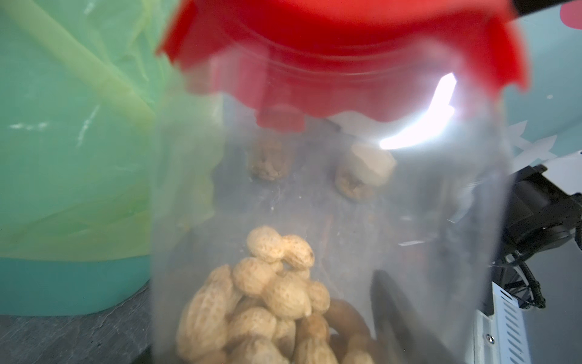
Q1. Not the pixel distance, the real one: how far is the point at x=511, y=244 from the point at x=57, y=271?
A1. About 19 inches apart.

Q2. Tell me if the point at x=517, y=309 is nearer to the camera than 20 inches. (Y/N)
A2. Y.

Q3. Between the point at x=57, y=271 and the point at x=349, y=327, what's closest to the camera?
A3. The point at x=349, y=327 is nearer the lens.

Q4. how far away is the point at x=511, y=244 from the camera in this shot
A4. Somewhere near 11 inches.

